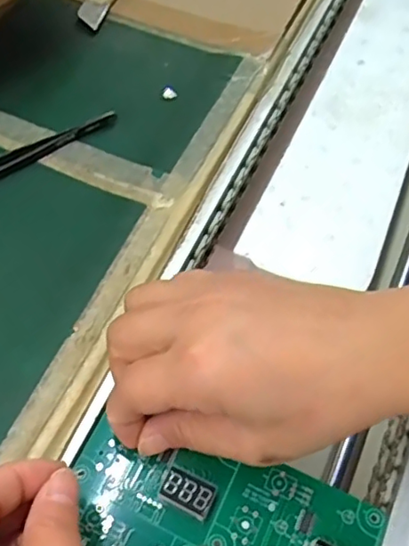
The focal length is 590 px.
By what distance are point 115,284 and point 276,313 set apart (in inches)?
4.21

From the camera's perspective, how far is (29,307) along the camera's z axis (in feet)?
0.973

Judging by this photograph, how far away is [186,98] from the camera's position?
385mm

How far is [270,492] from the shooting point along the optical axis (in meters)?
0.268

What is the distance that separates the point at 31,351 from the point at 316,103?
0.312m

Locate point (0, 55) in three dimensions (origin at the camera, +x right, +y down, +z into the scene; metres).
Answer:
(-0.140, -0.148, 0.402)

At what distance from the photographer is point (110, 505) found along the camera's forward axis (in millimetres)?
260

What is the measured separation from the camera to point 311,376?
218 mm

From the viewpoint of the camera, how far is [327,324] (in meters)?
0.229

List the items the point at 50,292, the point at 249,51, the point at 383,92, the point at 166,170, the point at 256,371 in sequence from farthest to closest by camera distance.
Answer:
the point at 383,92 → the point at 249,51 → the point at 166,170 → the point at 50,292 → the point at 256,371

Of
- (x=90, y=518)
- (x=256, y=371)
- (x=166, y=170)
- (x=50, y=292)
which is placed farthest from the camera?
(x=166, y=170)

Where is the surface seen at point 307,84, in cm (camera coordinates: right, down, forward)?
(7.9, -14.6, 47.4)

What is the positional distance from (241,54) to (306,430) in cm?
27.6

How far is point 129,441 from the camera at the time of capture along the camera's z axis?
26.0cm

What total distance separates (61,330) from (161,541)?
11.2 centimetres

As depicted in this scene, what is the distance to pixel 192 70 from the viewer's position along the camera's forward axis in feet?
1.312

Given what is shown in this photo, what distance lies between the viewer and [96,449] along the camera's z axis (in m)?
0.273

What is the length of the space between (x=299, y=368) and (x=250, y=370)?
1.8 centimetres

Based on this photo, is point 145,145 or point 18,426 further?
point 145,145

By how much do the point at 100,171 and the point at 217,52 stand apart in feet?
0.420

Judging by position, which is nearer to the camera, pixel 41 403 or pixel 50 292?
pixel 41 403

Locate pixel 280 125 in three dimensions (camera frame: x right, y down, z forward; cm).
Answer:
(5.4, -10.6, 43.5)

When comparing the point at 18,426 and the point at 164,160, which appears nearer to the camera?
the point at 18,426
